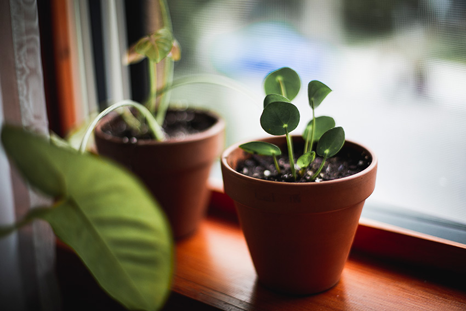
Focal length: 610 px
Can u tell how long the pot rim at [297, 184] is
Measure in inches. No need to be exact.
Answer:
4 inches.
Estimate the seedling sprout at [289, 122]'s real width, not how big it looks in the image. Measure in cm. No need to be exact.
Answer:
7 centimeters.
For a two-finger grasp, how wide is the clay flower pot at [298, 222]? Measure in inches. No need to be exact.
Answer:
4 inches.
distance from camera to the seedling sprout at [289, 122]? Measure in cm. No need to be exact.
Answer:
40 centimeters.
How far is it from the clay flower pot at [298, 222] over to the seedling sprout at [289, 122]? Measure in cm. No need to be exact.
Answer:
7 centimeters.
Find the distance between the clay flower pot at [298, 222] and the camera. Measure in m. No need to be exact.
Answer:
0.41 meters.
